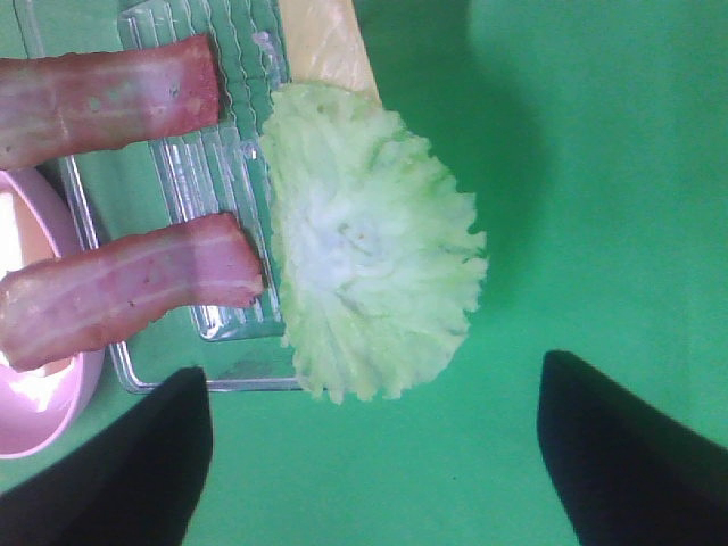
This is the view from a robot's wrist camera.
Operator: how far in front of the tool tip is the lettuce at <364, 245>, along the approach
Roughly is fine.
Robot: 9 centimetres
